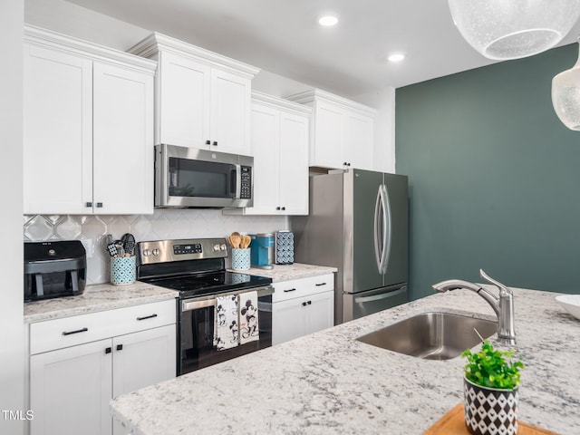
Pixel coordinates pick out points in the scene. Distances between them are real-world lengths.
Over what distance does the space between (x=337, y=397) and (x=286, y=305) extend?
1.97 metres

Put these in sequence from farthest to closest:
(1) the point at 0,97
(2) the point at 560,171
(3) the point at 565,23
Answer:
(2) the point at 560,171
(1) the point at 0,97
(3) the point at 565,23

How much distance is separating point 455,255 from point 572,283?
941 mm

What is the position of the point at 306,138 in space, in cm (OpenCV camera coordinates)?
(15, -72, 361)

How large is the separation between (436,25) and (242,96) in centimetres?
147

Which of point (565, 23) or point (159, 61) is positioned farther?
point (159, 61)

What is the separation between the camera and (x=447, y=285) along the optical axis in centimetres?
150

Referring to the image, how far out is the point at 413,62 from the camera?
350 cm

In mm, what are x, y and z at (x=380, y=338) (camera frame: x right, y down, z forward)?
(378, 507, 1673)

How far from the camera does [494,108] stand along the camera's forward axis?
3559 mm

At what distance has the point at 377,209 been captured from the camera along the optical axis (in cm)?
353

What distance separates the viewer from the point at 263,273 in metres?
3.08

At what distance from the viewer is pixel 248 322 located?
8.57ft

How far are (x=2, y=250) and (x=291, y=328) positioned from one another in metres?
1.94

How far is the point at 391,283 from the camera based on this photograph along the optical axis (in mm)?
3695

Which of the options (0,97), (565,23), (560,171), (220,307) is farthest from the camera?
(560,171)

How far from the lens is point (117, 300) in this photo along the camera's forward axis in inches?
82.4

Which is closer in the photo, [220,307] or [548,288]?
[220,307]

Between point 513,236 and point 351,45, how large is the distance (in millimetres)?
2123

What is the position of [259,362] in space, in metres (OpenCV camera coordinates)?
(-0.09, 0.45, 1.23)

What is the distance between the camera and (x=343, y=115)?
389 centimetres

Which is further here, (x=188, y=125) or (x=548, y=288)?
(x=548, y=288)

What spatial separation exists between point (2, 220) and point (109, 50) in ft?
3.85
